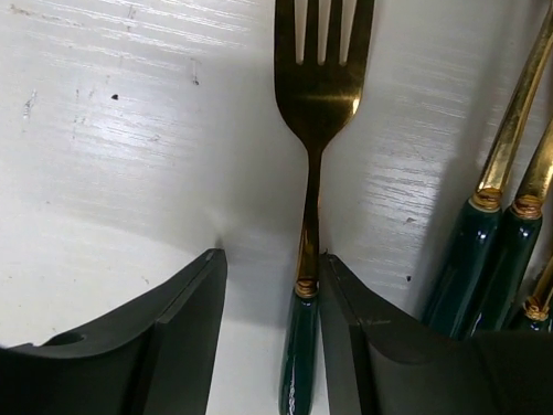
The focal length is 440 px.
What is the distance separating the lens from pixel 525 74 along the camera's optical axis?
0.105 metres

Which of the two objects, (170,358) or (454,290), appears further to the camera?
(454,290)

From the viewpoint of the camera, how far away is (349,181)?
0.130m

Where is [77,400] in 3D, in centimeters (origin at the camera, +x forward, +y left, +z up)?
(5.2, 2.4, -2.3)

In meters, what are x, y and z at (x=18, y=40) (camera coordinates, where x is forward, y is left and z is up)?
(0.114, 0.068, 0.044)

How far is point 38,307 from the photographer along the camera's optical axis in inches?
6.73

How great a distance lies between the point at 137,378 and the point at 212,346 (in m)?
0.065

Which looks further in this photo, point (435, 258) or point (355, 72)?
point (435, 258)

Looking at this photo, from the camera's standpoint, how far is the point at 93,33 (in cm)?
11.2

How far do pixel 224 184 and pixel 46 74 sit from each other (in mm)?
57

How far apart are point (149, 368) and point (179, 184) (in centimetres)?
7.2

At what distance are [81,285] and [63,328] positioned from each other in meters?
0.029

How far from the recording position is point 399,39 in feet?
0.352

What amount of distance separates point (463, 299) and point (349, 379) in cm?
7.5

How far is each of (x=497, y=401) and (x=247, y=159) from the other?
10.4 cm

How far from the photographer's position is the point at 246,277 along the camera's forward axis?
0.155 m

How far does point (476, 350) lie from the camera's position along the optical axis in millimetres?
35

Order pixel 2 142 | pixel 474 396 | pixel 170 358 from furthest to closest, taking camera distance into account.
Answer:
pixel 2 142
pixel 170 358
pixel 474 396

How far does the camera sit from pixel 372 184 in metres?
0.131

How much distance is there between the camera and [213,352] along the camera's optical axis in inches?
5.24

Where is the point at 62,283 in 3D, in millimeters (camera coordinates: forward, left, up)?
(163, 80, -28)

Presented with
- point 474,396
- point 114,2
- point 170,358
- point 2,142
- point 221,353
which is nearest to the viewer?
point 474,396

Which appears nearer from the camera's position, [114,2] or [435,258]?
[114,2]
